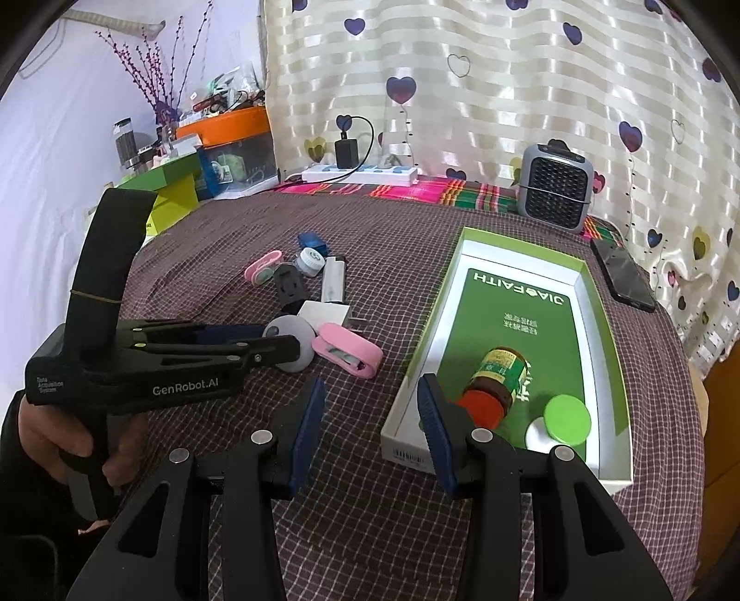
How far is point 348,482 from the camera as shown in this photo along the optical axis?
13.9 cm

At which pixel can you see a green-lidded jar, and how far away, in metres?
(562, 423), 0.118 metres

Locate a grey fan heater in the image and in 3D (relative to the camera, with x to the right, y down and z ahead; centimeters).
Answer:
(555, 190), at (27.6, -17.7, 32.5)

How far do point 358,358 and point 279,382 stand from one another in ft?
0.201

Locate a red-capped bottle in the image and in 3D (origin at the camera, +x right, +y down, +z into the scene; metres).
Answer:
(497,375), at (0.075, 0.038, 0.150)

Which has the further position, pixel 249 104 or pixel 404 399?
pixel 249 104

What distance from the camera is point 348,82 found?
1.631ft

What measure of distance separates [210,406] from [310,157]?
2.249 feet

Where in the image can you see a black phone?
(622, 275)

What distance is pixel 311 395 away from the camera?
10.2 centimetres

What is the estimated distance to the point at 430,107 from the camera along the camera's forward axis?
0.463m

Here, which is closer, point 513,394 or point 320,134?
point 513,394

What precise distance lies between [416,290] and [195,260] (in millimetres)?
300

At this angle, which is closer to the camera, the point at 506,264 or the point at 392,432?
the point at 392,432

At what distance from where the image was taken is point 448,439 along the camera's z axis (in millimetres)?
76

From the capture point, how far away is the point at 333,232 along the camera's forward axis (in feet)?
1.213

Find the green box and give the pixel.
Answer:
(593,297)

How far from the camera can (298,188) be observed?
22.22 inches

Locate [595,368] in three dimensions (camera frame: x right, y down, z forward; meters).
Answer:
(0.182, 0.047, 0.170)

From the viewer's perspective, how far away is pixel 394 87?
17.77 inches

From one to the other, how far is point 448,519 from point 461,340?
0.432ft

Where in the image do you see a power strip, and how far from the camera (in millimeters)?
[359, 174], 543 millimeters

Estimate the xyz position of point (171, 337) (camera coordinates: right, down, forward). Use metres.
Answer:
(-0.138, 0.019, 0.165)
